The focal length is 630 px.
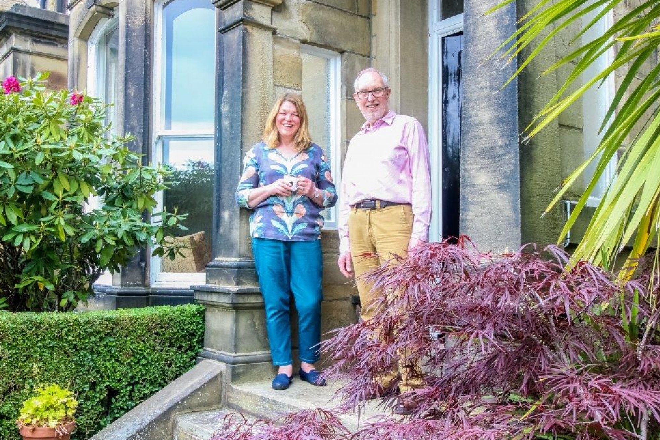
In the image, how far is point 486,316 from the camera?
5.99ft

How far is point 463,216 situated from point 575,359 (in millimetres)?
1476

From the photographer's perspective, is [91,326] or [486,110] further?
[91,326]

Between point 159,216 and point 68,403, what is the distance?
7.31 ft

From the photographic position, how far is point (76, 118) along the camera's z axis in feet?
15.6

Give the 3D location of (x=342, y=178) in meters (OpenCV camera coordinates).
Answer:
(0.08, -0.25, 3.83)

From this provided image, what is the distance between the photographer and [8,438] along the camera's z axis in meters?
3.76

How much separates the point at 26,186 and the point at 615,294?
374cm

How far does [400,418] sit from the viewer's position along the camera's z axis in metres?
2.12

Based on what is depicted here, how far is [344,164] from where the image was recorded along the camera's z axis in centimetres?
407

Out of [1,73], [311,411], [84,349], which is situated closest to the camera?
[311,411]

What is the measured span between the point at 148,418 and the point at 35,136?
6.81 feet

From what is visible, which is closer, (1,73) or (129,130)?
(129,130)

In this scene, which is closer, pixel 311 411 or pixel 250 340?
pixel 311 411

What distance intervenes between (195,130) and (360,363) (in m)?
4.14

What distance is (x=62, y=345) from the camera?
398cm

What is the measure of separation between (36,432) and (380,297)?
252cm

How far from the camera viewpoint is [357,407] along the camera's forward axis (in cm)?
246

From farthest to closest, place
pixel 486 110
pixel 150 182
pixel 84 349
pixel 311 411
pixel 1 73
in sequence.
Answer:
pixel 1 73
pixel 150 182
pixel 84 349
pixel 486 110
pixel 311 411

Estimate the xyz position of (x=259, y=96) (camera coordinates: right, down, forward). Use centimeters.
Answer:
(-50, -87, 446)

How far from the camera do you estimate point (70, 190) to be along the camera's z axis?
437cm

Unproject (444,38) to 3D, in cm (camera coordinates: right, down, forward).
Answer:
(92, -146, 510)

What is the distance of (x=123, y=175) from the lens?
492 centimetres
